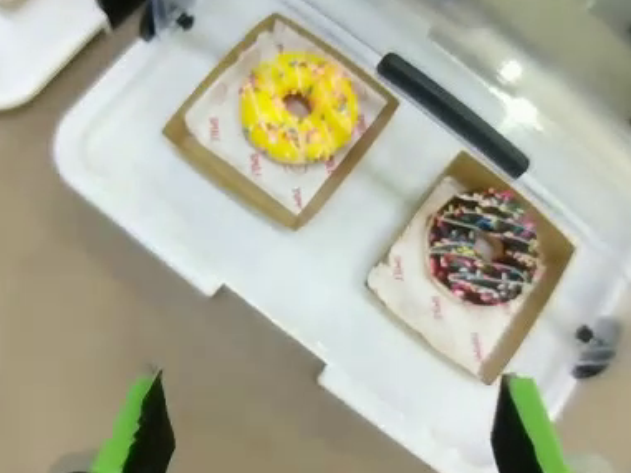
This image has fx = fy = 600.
Distance of the yellow donut at (298, 108) from the lens in cm? Answer in a sentence.
=> The yellow donut at (298, 108) lies at roughly 48.3 centimetres from the camera.
What's the depth of point (130, 52) in this frame in cm? Answer in a sentence.
=> The distance from the camera to point (130, 52) comes out to 45.6 centimetres.
Report the depth value at point (181, 324). (Unit: cm) Answer in a sentence.
=> The depth of point (181, 324) is 44.8 centimetres.
Give me the depth of point (194, 437). (Unit: cm) Answer in a sentence.
=> From where the picture was taken, point (194, 437) is about 43.3 centimetres away.
So how far away from us is point (479, 286) in this picture in cm? Answer in a sentence.
=> In this image, the depth of point (479, 286) is roughly 44.9 centimetres.
Give me the direct distance from the yellow donut at (298, 108) to point (181, 324). (Unit: cm) Answer in a sentence.
=> The actual distance between the yellow donut at (298, 108) and point (181, 324) is close to 19.8 centimetres.
Tell me the distance from the camera to point (164, 215). (Unit: cm) Answer in a sentence.
=> The distance from the camera to point (164, 215) comes out to 45.1 centimetres.
Find the depth of point (222, 258). (Unit: cm) Answer in a sentence.
=> Looking through the camera, point (222, 258) is about 45.2 centimetres away.
